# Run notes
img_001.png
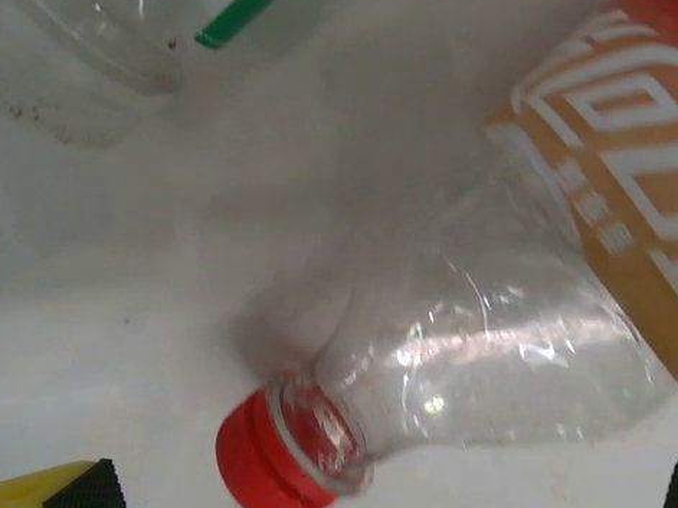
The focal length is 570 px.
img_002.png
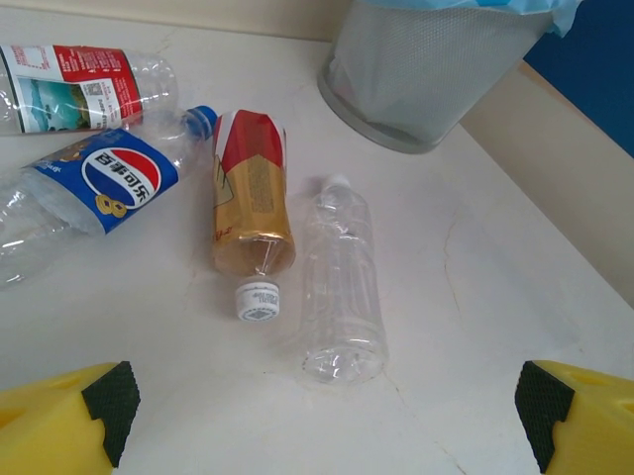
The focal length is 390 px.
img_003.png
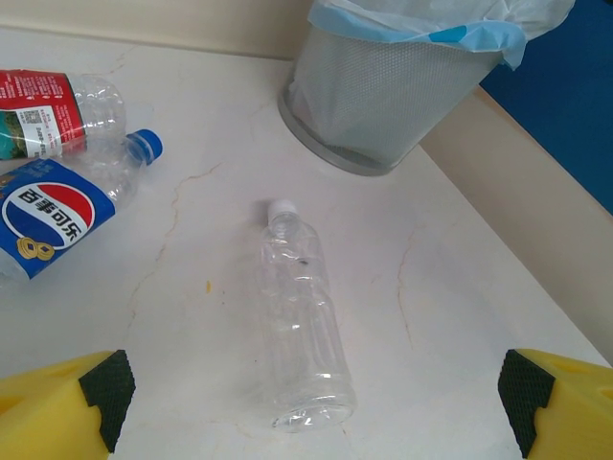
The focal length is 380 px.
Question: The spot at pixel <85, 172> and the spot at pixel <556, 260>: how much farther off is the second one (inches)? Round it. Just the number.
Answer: 12

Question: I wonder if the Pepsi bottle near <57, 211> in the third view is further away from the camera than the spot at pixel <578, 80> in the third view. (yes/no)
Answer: No.

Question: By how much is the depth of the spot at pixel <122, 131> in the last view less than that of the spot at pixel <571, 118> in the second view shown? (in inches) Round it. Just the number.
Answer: 10

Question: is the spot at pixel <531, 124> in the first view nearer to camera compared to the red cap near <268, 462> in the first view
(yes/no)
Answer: Yes.

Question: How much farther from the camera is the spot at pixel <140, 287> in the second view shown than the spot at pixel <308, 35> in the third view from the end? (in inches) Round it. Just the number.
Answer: 6

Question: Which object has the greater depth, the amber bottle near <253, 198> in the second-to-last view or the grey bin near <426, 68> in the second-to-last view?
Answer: grey bin

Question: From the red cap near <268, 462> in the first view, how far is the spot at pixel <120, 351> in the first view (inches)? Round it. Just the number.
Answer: 2

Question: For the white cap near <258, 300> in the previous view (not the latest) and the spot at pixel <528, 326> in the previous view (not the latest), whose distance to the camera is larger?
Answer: spot at pixel <528, 326> in the previous view (not the latest)

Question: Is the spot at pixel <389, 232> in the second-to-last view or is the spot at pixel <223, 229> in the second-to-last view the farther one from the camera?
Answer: spot at pixel <389, 232> in the second-to-last view

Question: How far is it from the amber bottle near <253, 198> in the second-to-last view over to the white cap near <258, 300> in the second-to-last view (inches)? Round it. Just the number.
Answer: 3

